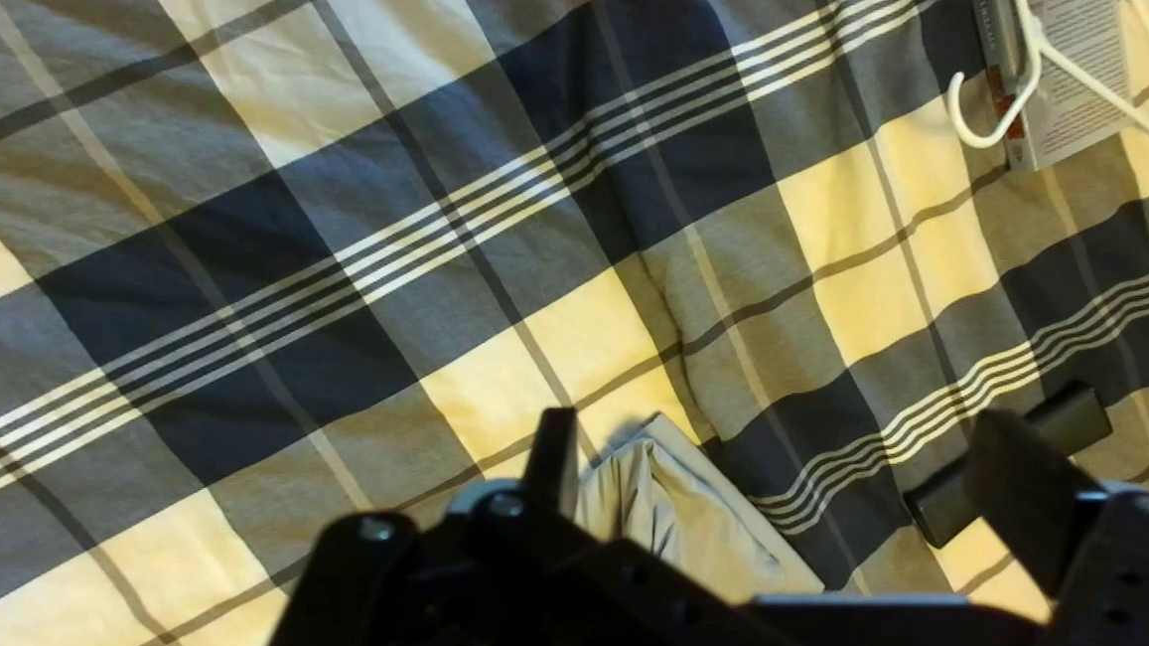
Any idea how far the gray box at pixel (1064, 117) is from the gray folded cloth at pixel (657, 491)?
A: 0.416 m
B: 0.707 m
A
